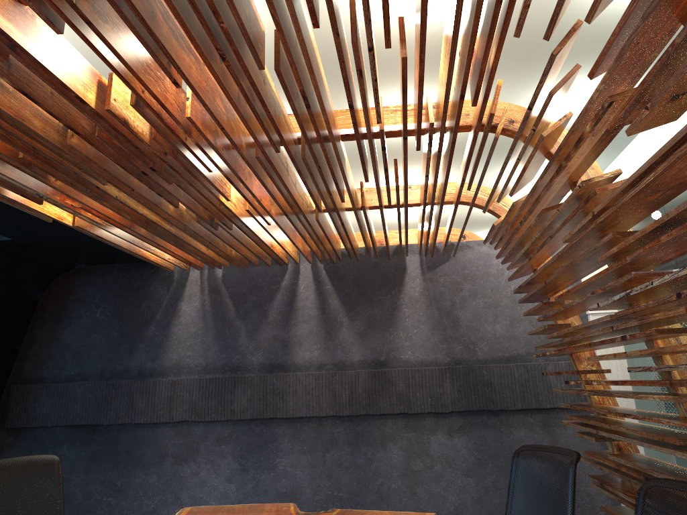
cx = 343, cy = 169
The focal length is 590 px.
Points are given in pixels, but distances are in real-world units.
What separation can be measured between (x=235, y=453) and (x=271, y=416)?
52 cm

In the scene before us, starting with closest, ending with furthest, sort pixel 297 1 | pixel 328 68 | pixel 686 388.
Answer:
pixel 297 1, pixel 686 388, pixel 328 68

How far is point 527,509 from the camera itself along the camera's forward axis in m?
3.32

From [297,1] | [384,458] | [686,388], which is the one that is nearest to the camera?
[297,1]

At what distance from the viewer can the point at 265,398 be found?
6349 mm

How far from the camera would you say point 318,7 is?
2279mm

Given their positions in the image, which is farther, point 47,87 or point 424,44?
point 47,87

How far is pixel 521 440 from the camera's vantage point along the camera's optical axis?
5.98 m

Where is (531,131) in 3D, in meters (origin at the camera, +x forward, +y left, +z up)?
(3.13, -1.00, 0.20)

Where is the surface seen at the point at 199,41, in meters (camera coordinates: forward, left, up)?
(2.35, 0.58, 0.51)

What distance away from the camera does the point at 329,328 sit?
21.5 ft

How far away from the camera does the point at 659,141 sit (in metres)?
4.76

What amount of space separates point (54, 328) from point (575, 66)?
6.51m

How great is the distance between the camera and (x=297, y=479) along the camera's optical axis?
19.9 feet

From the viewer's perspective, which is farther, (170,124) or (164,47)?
(170,124)

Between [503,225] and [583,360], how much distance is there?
4.04 ft

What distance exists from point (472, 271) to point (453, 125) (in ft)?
12.1

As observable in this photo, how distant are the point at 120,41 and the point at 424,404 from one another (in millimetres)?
5108

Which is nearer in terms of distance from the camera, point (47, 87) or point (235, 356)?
point (47, 87)

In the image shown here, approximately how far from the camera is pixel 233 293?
6796 millimetres

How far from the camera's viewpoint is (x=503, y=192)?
4.11 meters

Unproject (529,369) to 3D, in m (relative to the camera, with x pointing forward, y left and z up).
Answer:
(6.17, -1.95, -2.10)

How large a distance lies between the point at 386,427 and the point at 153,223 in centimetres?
325
